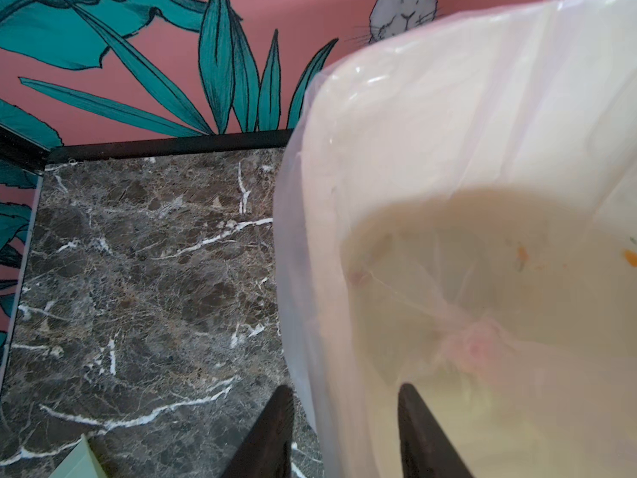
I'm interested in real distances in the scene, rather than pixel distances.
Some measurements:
> How far is the point at <230, 247> to the point at <20, 327>? Answer in a sentence.
Measured in 3D, the distance from the point at <230, 247> to the point at <20, 327> is 27.9 cm.
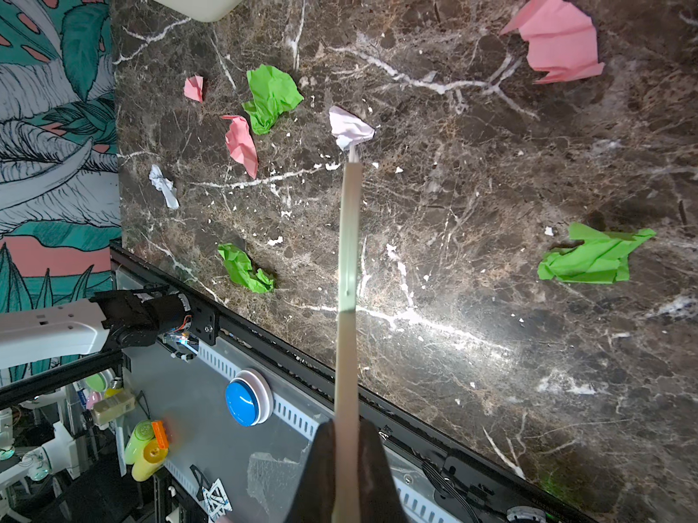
> How far is the point at <580, 475> to the point at <385, 324>? Answer in a sentence.
Measured in 3D, the distance from the point at <580, 475> to the point at <385, 324> is 22.0 cm.
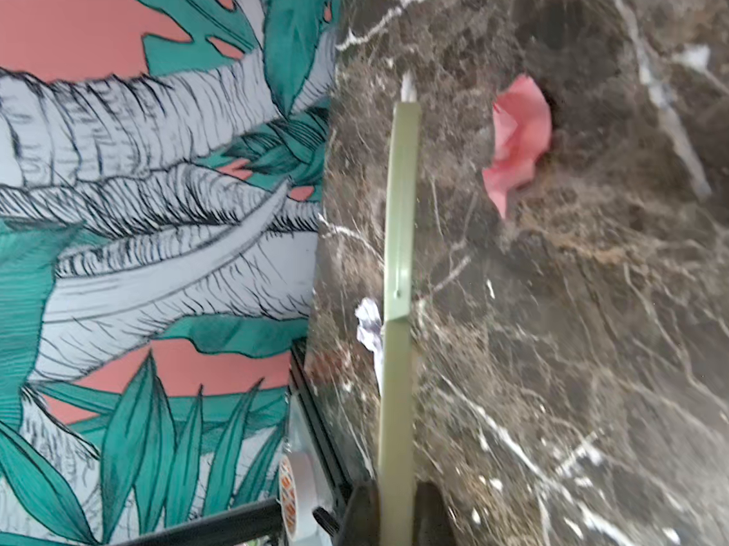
> How far is the point at <647, 349> to the point at <532, 120>? Answer in a sentence.
Measured in 3D, the distance from the point at <647, 349> to the point at <532, 120> is 10.0 cm.
